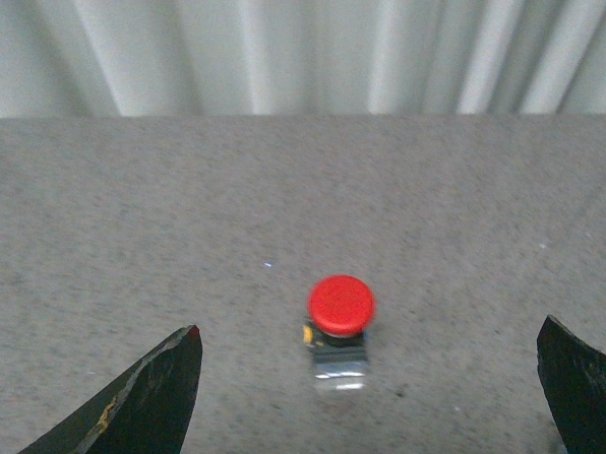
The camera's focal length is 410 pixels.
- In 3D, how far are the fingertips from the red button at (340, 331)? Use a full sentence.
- From the fingertips, the distance to the red button at (340, 331) comes to 115 mm.
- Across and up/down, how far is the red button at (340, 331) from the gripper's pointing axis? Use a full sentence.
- To center the red button at (340, 331) on the tool axis, the gripper moves 1 mm left and 75 mm down.
